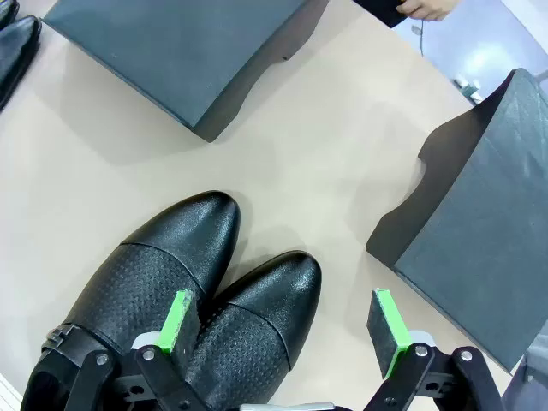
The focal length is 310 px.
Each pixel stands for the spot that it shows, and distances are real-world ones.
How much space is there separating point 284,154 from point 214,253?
114mm

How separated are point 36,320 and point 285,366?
0.762 ft

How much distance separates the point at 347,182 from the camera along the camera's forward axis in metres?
0.286

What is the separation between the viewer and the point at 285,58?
0.291m

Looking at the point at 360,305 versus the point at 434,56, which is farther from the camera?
the point at 434,56

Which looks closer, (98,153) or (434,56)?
(98,153)

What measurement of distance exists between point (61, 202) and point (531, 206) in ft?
1.428

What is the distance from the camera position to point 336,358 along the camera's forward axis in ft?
0.855

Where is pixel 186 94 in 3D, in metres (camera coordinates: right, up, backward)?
(-0.063, 0.083, -0.205)

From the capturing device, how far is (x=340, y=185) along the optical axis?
0.932 feet

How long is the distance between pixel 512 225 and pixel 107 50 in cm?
37.6

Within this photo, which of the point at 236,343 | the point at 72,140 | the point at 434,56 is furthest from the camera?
the point at 434,56

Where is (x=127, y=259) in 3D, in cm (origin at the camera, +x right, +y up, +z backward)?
(-10.5, -3.4, -20.3)

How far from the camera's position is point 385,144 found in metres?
0.300

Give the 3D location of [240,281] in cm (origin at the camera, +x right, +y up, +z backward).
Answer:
(-2.6, -5.3, -22.9)

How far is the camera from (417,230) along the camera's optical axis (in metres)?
0.223

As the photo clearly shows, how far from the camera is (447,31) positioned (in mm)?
1480

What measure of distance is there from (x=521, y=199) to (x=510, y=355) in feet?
0.532

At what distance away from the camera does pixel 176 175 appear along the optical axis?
0.259 metres

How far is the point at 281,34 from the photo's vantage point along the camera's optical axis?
0.706ft

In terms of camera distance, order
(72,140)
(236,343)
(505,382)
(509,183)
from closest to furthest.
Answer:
(236,343) < (509,183) < (72,140) < (505,382)

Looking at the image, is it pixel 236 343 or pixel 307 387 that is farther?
pixel 307 387

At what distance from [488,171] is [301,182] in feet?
0.551
